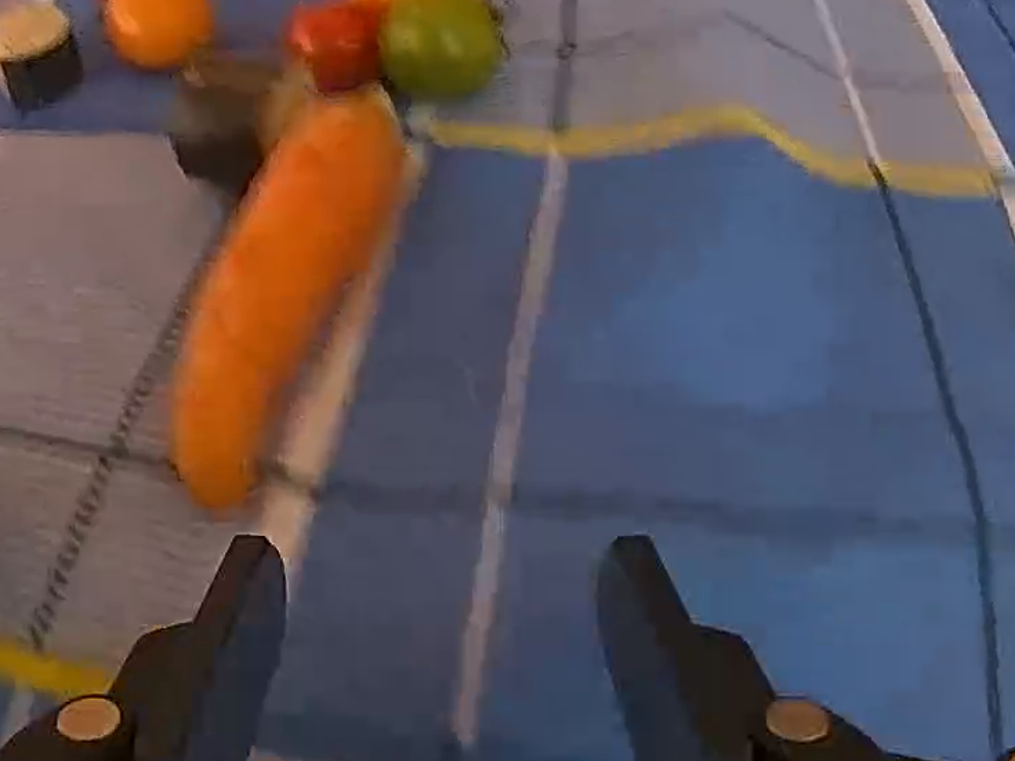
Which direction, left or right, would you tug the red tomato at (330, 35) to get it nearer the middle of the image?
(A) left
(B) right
B
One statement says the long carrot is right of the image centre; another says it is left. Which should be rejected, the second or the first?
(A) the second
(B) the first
B
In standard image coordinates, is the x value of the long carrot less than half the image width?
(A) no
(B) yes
B
